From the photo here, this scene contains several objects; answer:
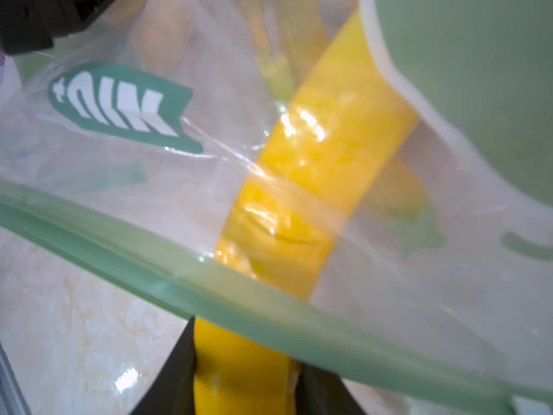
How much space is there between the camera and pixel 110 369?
188 millimetres

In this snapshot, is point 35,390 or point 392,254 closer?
point 392,254

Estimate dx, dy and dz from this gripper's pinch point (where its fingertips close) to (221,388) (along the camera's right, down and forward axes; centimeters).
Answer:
(-0.7, 0.1, -3.0)

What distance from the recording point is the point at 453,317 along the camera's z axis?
13.8cm

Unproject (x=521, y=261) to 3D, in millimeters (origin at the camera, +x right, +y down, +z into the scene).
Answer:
(126, 26, 136)

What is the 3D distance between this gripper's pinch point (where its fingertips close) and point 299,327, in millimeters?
26

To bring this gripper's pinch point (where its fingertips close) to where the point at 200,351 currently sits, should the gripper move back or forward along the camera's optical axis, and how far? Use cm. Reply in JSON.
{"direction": "back", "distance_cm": 2.5}

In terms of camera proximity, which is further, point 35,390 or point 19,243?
point 19,243

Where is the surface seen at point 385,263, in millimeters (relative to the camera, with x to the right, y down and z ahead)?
(66, 31, 151)

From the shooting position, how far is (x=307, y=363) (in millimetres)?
70

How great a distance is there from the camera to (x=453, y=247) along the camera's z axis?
0.472 feet

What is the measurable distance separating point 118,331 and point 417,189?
0.255 meters

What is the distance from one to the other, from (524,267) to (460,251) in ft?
0.085

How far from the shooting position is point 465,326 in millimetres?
136

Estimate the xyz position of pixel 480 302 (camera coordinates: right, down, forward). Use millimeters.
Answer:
(107, 47, 136)

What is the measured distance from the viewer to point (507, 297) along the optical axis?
5.29 inches

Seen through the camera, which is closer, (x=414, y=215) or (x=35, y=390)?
(x=414, y=215)

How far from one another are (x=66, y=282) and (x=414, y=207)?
31.8 cm

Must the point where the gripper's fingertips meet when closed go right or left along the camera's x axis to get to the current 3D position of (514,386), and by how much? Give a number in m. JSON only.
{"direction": "right", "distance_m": 0.123}

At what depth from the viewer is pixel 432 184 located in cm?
15.2

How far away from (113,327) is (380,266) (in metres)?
0.223

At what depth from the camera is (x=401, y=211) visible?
0.154 m

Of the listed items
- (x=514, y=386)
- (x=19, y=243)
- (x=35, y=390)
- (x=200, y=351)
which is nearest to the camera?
(x=200, y=351)

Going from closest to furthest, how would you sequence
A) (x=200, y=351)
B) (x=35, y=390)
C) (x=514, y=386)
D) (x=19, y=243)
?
1. (x=200, y=351)
2. (x=514, y=386)
3. (x=35, y=390)
4. (x=19, y=243)

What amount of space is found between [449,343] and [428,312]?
15mm

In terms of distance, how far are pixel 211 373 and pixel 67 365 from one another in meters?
0.237

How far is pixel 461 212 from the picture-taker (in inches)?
5.74
